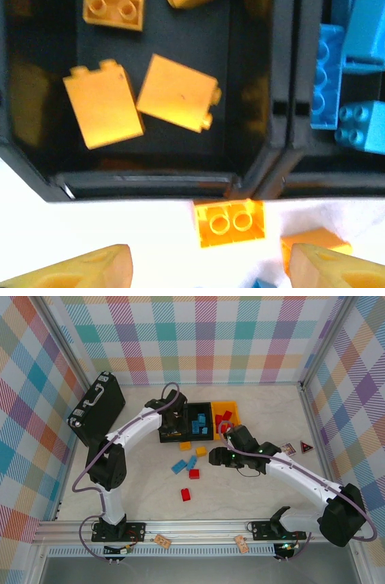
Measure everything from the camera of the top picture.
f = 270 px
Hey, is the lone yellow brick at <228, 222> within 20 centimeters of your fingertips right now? yes
